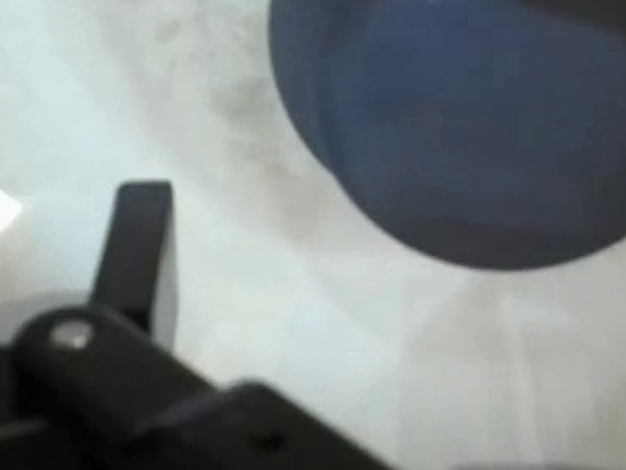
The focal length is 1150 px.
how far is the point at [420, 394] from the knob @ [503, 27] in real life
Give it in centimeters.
18.4

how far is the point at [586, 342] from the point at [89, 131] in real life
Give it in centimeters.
13.7

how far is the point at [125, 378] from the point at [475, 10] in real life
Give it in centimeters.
6.4

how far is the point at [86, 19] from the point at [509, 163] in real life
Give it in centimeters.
14.4

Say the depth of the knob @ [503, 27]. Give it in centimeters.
14.1

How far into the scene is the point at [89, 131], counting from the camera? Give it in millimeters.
276

